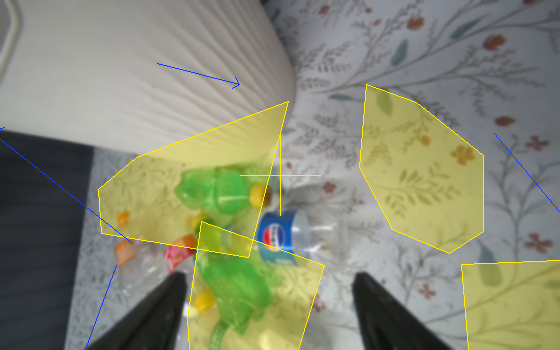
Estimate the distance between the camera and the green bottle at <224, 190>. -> 26.1 centimetres
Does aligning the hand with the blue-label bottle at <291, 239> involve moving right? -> yes
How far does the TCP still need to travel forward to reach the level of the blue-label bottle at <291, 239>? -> 8.3 centimetres
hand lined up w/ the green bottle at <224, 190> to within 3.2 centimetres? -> no
